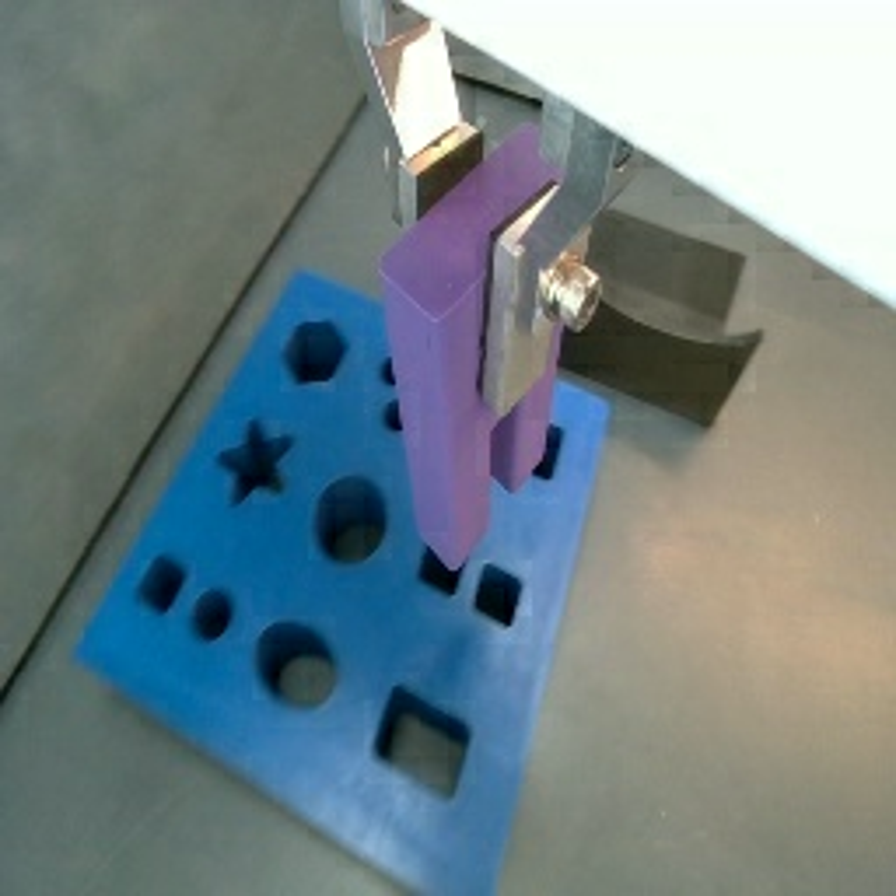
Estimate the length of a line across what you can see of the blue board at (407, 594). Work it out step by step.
Real span ~ 22.7 cm
Edge pixels: (175, 478), (548, 665)
Span in the image = sqrt((548 - 175)**2 + (665 - 478)**2) = 417 px
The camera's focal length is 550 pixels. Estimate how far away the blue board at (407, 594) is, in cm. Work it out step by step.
Distance = focal length * real span / span in the image = 550 * 22.7 / 417 = 29.9 cm
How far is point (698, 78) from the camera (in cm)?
6.7
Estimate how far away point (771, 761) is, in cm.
31.0
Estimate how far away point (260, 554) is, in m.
0.306
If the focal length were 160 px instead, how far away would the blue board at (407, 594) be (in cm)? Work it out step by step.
Distance = focal length * real span / span in the image = 160 * 22.7 / 417 = 8.7 cm
